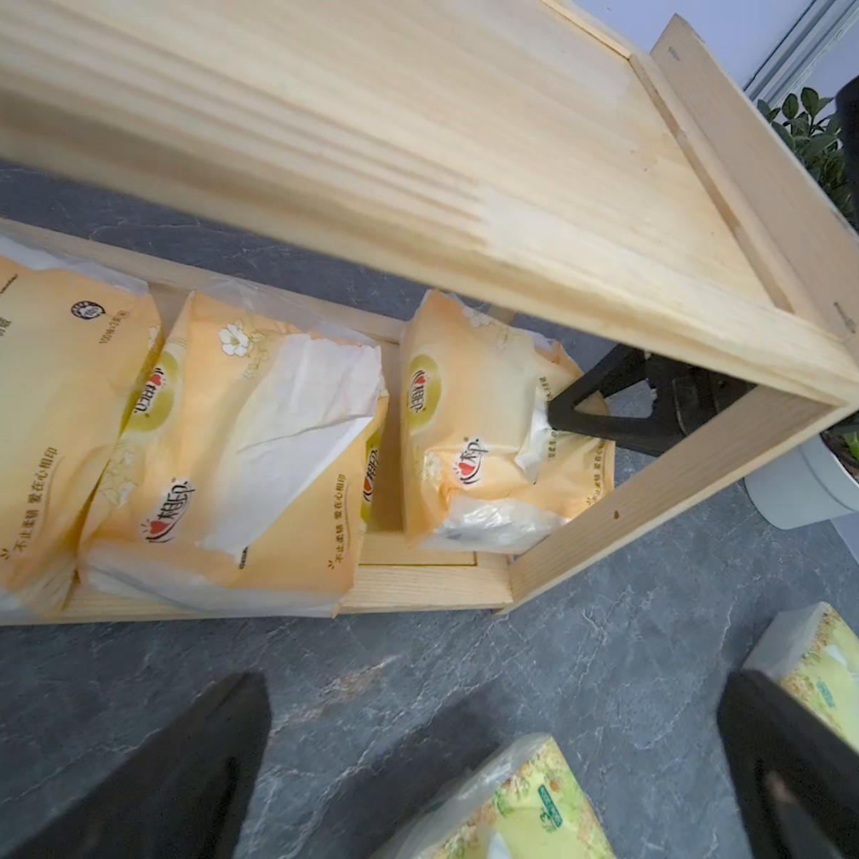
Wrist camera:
TCP approach distance the tissue-topped pack @ (233, 496) (millimeters):
85
the tissue-topped pack @ (233, 496) lateral displacement relative to the gripper (millimeters; count right as positive):
-93
